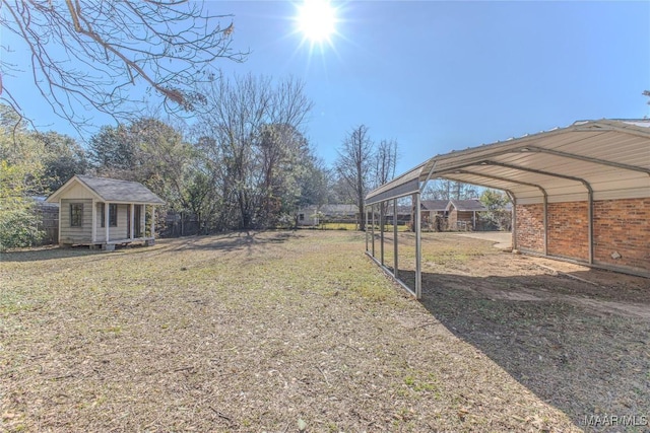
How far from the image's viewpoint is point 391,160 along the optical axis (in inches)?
1009

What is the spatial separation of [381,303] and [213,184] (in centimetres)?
1764

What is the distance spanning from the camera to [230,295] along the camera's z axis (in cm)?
481

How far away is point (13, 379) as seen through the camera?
2.29 metres

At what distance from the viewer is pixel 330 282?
5773 mm

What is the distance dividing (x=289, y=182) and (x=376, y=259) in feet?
46.2

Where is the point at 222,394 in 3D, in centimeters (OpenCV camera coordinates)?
(-76, 133, 213)

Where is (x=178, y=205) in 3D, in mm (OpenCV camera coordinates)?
(-9072, -691, 17734)

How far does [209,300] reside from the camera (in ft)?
14.8

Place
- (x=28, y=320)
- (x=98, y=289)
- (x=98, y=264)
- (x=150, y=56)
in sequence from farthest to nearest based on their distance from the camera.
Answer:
(x=98, y=264) → (x=98, y=289) → (x=28, y=320) → (x=150, y=56)

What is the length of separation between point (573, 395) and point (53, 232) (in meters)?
15.8

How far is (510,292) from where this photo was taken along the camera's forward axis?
5.08 meters

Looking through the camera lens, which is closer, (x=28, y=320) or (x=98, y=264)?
(x=28, y=320)

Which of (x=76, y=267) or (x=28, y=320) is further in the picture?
(x=76, y=267)

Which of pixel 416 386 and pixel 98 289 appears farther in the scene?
pixel 98 289

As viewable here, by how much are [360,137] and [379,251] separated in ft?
49.4

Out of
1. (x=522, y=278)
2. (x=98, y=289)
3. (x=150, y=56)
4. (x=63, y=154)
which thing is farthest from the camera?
(x=63, y=154)

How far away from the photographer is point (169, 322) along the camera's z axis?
3.58 metres

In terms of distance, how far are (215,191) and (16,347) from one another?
17742mm

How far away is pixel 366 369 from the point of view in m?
2.51

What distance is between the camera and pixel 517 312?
3.98m

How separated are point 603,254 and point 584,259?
547 mm

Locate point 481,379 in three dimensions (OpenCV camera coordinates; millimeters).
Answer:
(1272, 1326, 2326)
